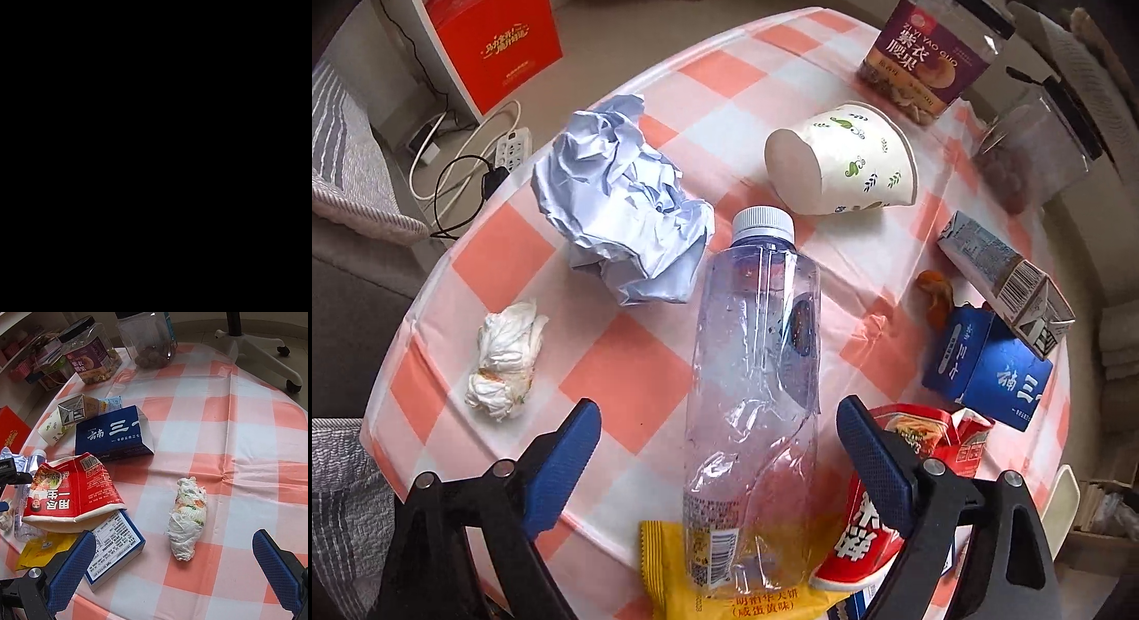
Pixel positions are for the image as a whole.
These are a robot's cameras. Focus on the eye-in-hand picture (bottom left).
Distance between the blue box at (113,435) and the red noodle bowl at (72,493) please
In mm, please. 93 mm
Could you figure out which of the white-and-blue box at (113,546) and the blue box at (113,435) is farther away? The blue box is deeper.
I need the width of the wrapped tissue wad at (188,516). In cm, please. Around 3.6 cm across.
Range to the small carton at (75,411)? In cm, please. 22.4 cm.
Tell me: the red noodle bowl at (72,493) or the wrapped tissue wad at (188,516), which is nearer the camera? The wrapped tissue wad.
